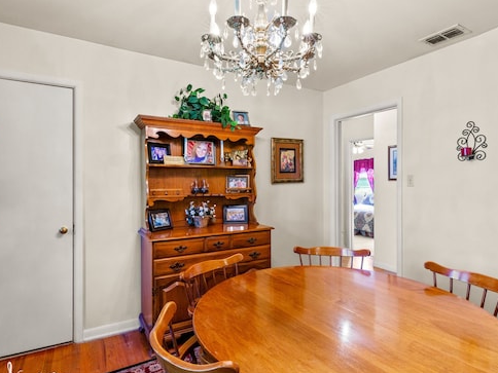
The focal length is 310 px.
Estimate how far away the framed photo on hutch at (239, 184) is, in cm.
321.7
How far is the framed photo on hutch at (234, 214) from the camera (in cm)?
315.4
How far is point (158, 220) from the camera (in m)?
2.766
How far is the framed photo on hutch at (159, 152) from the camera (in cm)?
274.8
